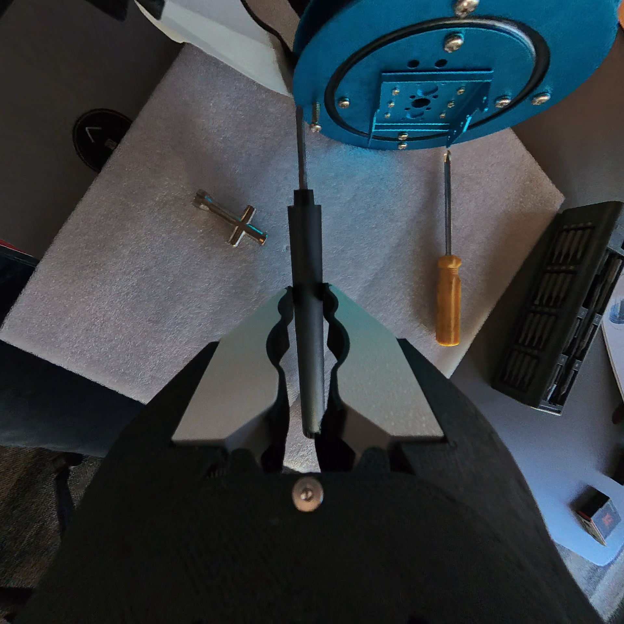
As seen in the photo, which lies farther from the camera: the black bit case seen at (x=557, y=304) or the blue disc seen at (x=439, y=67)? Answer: The farther one is the black bit case.
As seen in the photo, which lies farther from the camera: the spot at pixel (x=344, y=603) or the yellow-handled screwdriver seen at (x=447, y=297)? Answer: The farther one is the yellow-handled screwdriver seen at (x=447, y=297).
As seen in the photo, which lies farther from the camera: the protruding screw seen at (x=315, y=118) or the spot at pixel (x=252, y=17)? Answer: The farther one is the protruding screw seen at (x=315, y=118).
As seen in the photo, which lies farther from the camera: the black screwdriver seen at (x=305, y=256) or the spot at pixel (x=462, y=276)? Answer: The farther one is the spot at pixel (x=462, y=276).
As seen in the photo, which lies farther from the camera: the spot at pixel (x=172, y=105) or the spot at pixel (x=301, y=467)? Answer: The farther one is the spot at pixel (x=301, y=467).
